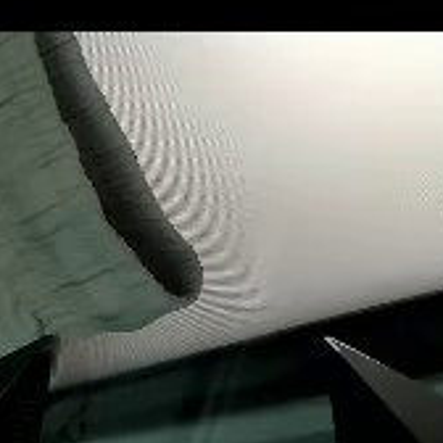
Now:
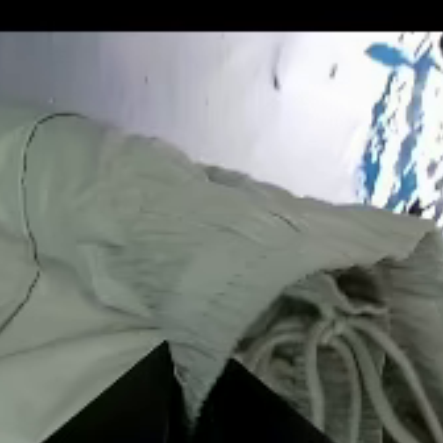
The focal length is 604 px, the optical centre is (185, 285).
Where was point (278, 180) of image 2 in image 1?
out of view
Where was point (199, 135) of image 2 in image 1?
out of view
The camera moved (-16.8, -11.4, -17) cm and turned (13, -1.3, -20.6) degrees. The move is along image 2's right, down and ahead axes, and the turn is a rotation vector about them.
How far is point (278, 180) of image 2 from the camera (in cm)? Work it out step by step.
Match in image 1: out of view, so can't triangulate
Depth by eye ≈ 33.5 cm
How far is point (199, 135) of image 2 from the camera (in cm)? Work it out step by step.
Match in image 1: out of view, so can't triangulate
Depth by eye ≈ 35.3 cm
